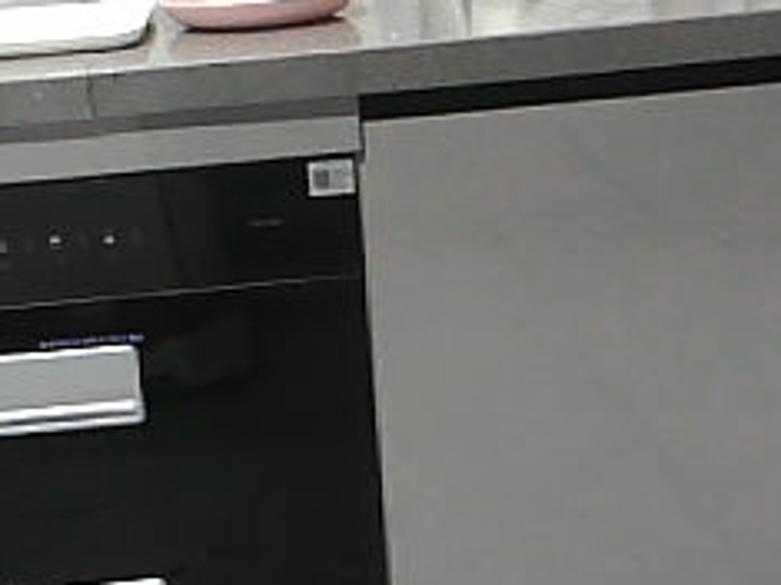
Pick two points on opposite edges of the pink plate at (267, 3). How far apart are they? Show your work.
Actual span ≈ 18.6 cm
Opposite edges: (161, 3), (350, 3)
Span in the image = 350 - 161 = 189 px
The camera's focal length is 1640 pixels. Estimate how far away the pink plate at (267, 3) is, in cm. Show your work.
Depth = focal length · actual span / span in the image = 1640 · 18.6 / 189 = 161.4 cm
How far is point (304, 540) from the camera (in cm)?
158.0
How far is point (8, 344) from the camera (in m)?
1.483
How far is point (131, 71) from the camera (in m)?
1.388
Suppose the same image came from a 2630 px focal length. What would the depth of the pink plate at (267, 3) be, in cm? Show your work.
Depth = focal length · actual span / span in the image = 2630 · 18.6 / 189 = 258.8 cm
